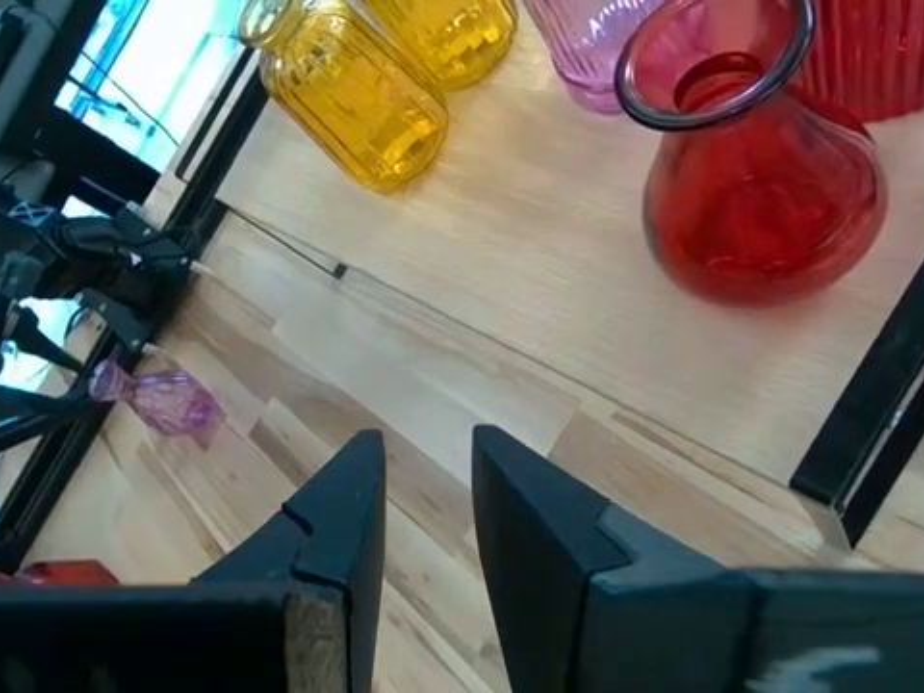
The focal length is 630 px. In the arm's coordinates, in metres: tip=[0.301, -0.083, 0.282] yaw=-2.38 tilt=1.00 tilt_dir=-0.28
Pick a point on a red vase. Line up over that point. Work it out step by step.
Red vase: at (765, 201)
Spot straight below the gripper: (667, 550)
Error right in the picture ≈ 0.059 m
Error up in the picture ≈ 0.079 m
Picture right, in the arm's axes = (cos(yaw), sin(yaw)) = (cos(-2.38), sin(-2.38)) = (-0.724, -0.690)
Picture up, in the arm's axes = (-sin(yaw), cos(yaw)) = (0.690, -0.724)
Move = error right × picture right + error up × picture up = 0.059 × (-0.724, -0.690) + 0.079 × (0.690, -0.724) = (0.012, -0.098) m
New position = tip + move = (0.301, -0.083) + (0.012, -0.098) = (0.313, -0.181) m
Length of the move = √(0.012² + (-0.098)²) = 0.099 m
Lined up already (within 0.02 m)? 0.099 ≥ 0.02, so no
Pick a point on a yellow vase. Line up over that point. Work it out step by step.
Yellow vase: at (353, 89)
Spot straight below the gripper: (667, 550)
Error right in the picture ≈ -0.079 m
Error up in the picture ≈ 0.207 m
Picture right, in the arm's axes = (cos(yaw), sin(yaw)) = (cos(-2.38), sin(-2.38)) = (-0.724, -0.690)
Picture up, in the arm's axes = (-sin(yaw), cos(yaw)) = (0.690, -0.724)
Move = error right × picture right + error up × picture up = -0.079 × (-0.724, -0.690) + 0.207 × (0.690, -0.724) = (0.200, -0.095) m
New position = tip + move = (0.301, -0.083) + (0.200, -0.095) = (0.501, -0.178) m
Length of the move = √(0.200² + (-0.095)²) = 0.221 m
Lined up already (within 0.02 m)? 0.221 ≥ 0.02, so no
